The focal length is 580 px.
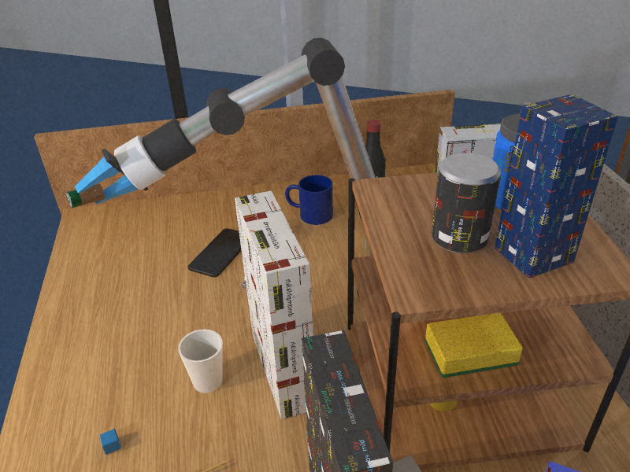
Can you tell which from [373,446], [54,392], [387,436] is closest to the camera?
[373,446]

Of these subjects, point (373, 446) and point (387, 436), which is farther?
point (387, 436)

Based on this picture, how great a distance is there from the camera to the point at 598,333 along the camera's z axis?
135.5cm

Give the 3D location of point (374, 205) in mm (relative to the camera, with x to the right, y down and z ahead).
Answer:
(86, -44, 843)

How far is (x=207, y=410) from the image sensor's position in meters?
0.955

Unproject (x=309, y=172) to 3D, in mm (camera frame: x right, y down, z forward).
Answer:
(-15, -166, 1528)

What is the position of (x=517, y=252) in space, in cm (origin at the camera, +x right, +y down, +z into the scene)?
(24.7, 2.0, 71.2)

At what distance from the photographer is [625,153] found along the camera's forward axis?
2.119 metres

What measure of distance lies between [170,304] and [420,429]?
54.8 centimetres

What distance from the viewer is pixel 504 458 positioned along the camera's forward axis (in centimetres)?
86.7

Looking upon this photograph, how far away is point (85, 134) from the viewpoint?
1.353m

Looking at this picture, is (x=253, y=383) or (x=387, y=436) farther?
(x=253, y=383)

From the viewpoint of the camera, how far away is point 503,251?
738mm

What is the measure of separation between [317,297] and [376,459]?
0.628 meters

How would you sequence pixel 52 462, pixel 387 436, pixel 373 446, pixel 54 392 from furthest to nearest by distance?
pixel 54 392 > pixel 52 462 > pixel 387 436 > pixel 373 446

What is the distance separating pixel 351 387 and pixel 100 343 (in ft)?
2.104

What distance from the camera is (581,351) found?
0.813m

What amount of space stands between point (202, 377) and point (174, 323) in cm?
19.8

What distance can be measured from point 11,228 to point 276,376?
1.997 m

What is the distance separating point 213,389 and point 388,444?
1.078 ft

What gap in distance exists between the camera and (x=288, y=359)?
0.859 metres

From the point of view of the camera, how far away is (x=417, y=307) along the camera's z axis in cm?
67.1
